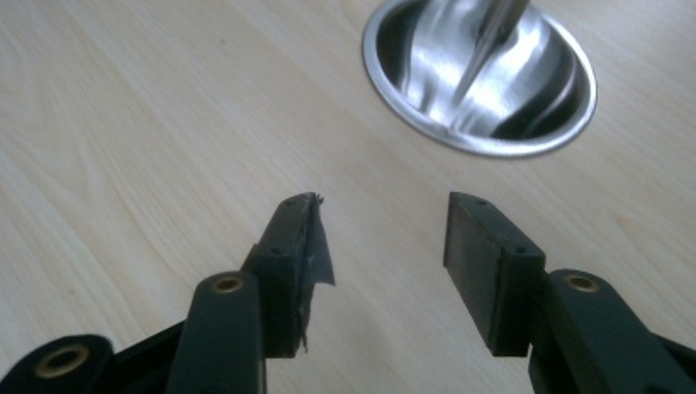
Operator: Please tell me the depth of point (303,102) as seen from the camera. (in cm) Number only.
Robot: 20.7
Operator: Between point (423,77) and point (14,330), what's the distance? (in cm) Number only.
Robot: 22.4
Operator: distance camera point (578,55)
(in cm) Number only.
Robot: 23.0
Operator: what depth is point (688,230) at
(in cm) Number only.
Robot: 18.8
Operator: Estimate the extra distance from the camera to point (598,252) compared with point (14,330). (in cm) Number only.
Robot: 3.4
